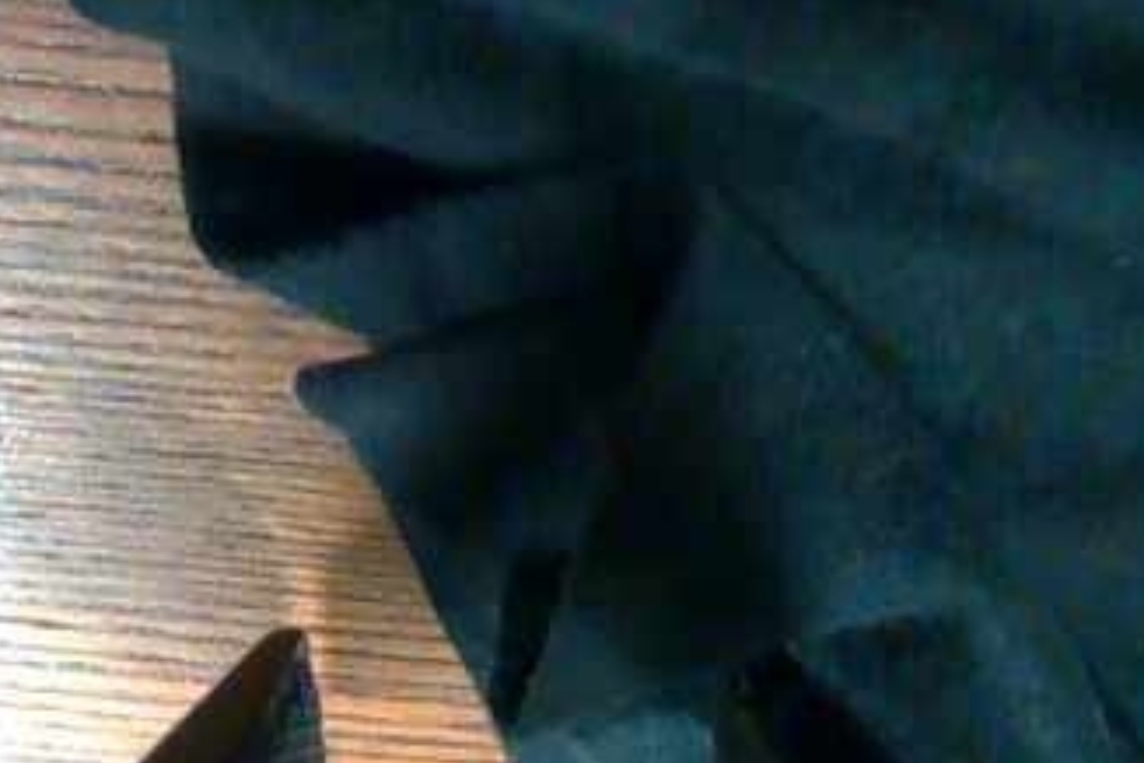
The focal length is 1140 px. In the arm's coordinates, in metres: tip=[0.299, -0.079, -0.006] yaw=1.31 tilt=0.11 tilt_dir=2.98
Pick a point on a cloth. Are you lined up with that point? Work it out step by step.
Cloth: at (907, 68)
Where the gripper would land: (513, 667)
Gap right in the picture ≈ 0.028 m
Gap up in the picture ≈ 0.052 m
Picture right, in the arm's axes = (cos(yaw), sin(yaw)) = (cos(1.31), sin(1.31)) = (0.258, 0.966)
Picture up, in the arm's axes = (-sin(yaw), cos(yaw)) = (-0.966, 0.258)
Move = gap right × picture right + gap up × picture up = 0.028 × (0.258, 0.966) + 0.052 × (-0.966, 0.258) = (-0.043, 0.040) m
Goal = tip + move = (0.299, -0.079) + (-0.043, 0.040) = (0.256, -0.039) m
Length of the move = √((-0.043)² + 0.040²) = 0.059 m
Lined up (within 0.02 m)? 0.059 ≥ 0.02, so no
